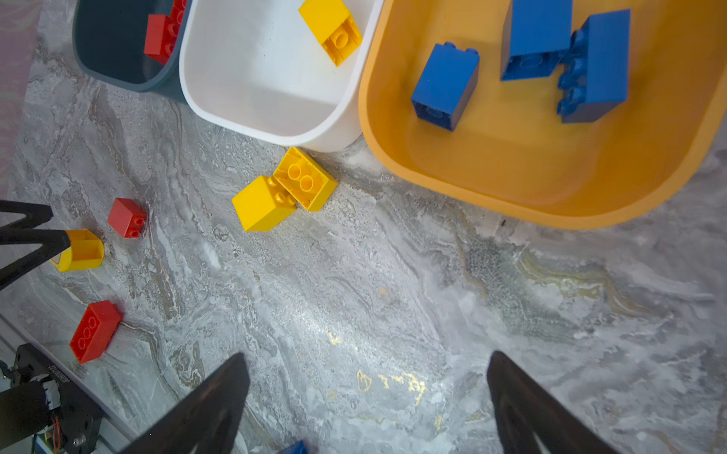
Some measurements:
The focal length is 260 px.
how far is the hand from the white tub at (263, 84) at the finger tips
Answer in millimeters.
264 millimeters.

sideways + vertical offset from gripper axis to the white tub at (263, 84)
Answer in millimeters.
Left 100 millimeters and up 87 millimeters.

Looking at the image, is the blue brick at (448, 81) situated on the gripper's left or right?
Right.

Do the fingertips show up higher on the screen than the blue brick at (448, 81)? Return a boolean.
False.

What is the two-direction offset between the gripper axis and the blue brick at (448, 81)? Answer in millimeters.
Right 57 millimeters and up 89 millimeters.

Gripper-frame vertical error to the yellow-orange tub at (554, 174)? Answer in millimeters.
Up 35 millimeters.

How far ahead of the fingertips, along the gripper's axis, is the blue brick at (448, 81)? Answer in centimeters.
12.9 centimeters.

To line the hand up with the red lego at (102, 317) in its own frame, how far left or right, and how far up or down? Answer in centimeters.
Left 30.9 centimeters and down 14.4 centimeters.

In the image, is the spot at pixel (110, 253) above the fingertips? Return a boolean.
True.

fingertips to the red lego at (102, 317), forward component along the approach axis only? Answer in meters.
0.163 meters.

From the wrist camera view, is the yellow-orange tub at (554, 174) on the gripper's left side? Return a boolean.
False

